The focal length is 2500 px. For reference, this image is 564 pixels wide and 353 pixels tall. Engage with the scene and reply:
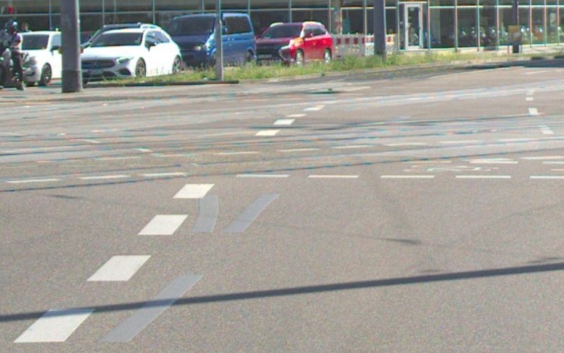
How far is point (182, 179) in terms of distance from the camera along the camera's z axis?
915 inches

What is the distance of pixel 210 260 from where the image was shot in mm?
16378

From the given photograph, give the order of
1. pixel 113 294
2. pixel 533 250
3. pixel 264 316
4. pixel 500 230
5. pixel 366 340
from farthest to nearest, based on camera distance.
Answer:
pixel 500 230 → pixel 533 250 → pixel 113 294 → pixel 264 316 → pixel 366 340

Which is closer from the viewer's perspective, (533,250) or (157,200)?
(533,250)

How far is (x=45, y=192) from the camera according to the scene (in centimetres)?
2167

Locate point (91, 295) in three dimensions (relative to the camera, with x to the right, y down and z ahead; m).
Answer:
(-1.11, 0.69, 14.73)

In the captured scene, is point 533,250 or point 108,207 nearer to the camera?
point 533,250

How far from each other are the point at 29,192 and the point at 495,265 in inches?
259

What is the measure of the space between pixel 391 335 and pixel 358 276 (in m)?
2.89

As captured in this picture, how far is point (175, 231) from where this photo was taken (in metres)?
18.5

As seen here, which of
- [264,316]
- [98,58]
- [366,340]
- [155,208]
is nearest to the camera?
[366,340]

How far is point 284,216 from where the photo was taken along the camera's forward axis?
19566mm

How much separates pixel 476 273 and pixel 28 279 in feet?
9.09

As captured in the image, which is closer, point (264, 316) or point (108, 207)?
point (264, 316)

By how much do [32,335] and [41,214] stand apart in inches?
273

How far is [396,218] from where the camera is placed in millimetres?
19353

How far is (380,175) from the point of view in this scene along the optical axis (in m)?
23.4

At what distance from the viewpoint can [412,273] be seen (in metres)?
15.7

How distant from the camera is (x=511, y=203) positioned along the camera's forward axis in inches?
805

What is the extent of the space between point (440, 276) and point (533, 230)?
311 cm

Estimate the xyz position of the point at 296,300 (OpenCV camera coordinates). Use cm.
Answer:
(9, 70, 1428)

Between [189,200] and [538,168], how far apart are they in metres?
4.61

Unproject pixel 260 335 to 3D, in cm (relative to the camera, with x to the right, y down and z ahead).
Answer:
(-11, 81, 1288)
